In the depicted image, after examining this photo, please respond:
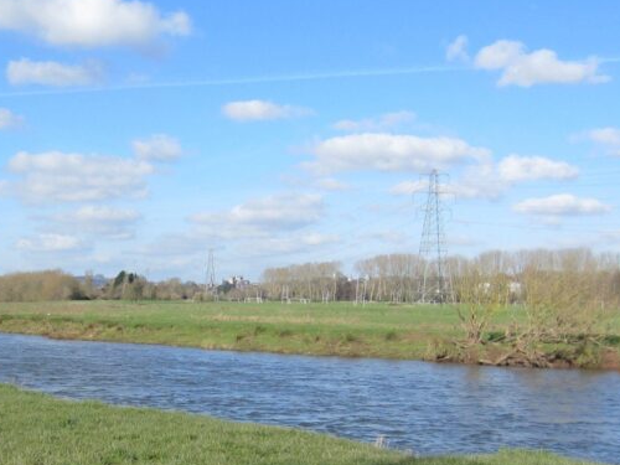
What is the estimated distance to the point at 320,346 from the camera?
138 feet

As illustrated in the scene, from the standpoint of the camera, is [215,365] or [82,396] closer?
[82,396]

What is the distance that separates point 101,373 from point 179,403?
28.6ft

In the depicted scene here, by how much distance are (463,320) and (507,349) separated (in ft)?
10.3

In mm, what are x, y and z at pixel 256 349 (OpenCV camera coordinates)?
(-2765, 5989, 43409)

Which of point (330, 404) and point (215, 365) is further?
point (215, 365)

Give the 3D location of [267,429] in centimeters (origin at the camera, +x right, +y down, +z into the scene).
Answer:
(-67, 312, 1331)

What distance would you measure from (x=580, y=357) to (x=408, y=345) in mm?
7384

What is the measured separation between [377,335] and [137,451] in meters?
33.0

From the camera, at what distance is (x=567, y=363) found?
1436 inches

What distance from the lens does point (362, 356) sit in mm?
39830

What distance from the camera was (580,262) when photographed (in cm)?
4854

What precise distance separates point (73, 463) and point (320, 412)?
1199 cm

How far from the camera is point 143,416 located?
14.0 meters

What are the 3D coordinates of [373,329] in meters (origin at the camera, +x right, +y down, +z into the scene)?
(3.32, 5.26, 46.31)

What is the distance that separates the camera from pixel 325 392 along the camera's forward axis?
2568 cm

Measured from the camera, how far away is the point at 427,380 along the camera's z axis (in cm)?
3018

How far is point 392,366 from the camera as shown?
3532 cm

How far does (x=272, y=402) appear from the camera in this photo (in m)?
22.8

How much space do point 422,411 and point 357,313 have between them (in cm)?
5358
